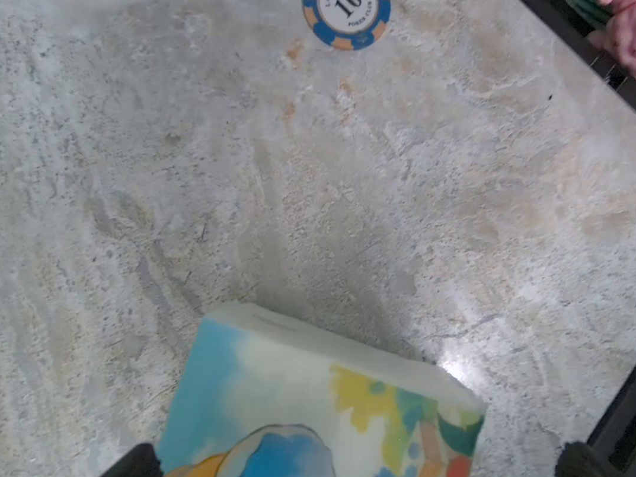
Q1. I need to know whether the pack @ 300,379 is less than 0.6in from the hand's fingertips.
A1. Nope

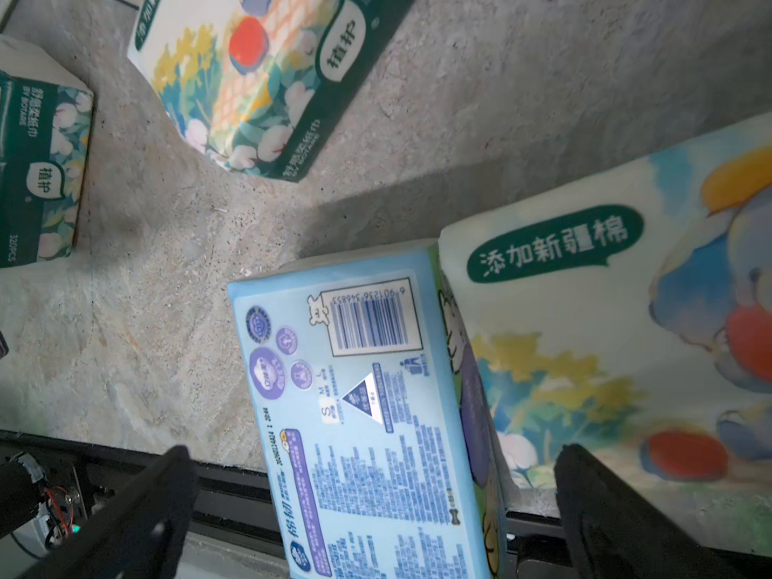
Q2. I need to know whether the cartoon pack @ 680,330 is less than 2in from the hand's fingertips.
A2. Nope

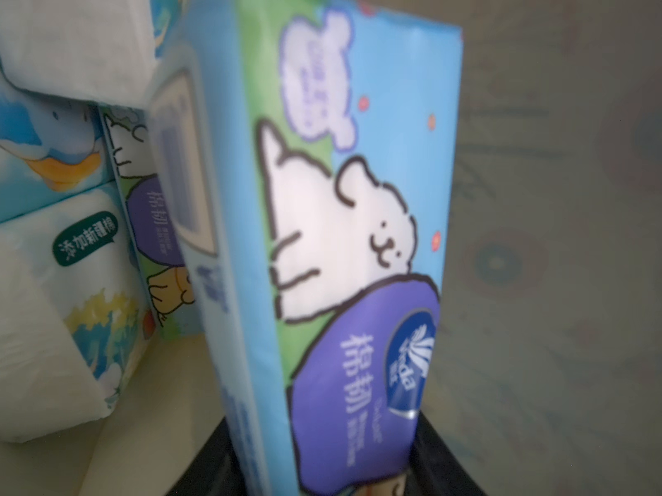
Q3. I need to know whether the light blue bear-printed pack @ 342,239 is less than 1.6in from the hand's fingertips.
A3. Nope

